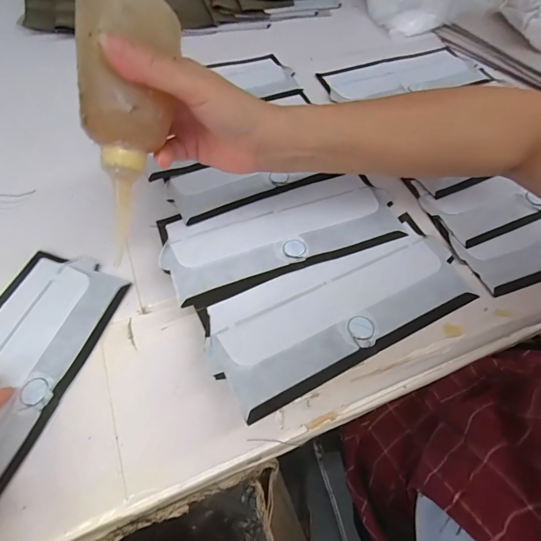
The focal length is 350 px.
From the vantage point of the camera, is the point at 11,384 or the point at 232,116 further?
the point at 11,384

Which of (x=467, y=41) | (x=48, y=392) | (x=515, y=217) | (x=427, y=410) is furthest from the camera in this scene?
(x=467, y=41)

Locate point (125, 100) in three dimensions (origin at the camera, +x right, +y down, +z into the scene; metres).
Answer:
(-0.093, -0.109, 0.223)

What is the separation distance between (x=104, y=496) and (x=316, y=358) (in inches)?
7.27

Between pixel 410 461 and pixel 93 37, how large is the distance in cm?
48.3

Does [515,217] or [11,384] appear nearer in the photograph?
[11,384]

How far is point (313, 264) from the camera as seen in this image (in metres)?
0.328

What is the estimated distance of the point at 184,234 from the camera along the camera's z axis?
34.6cm

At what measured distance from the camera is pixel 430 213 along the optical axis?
366 millimetres

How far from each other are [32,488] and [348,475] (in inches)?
12.97

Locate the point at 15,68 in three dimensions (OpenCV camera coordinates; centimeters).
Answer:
(-36.5, -28.8, 49.7)

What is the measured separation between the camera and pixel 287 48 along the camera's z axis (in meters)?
0.617

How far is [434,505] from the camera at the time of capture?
26.0cm

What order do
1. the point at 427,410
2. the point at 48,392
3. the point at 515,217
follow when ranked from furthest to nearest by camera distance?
1. the point at 427,410
2. the point at 515,217
3. the point at 48,392

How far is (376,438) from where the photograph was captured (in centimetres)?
44.5

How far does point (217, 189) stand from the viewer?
36.9 centimetres

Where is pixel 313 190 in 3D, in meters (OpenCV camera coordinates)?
(0.047, -0.087, 0.380)

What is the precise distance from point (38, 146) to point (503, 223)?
538 mm

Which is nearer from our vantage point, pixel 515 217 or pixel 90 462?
pixel 90 462

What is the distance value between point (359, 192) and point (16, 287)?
360 mm

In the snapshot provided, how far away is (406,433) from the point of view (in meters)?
0.429

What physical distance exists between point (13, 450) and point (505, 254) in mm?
454

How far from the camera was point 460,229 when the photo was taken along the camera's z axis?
14.11 inches
